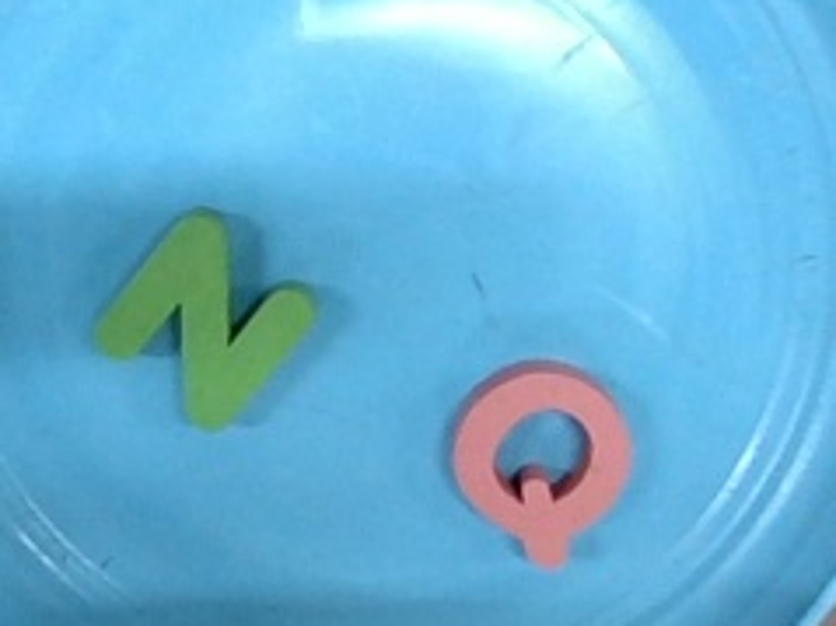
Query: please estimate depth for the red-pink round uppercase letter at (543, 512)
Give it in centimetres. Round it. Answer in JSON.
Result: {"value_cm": 25}
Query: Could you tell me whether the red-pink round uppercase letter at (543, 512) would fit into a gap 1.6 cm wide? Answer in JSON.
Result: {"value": false}
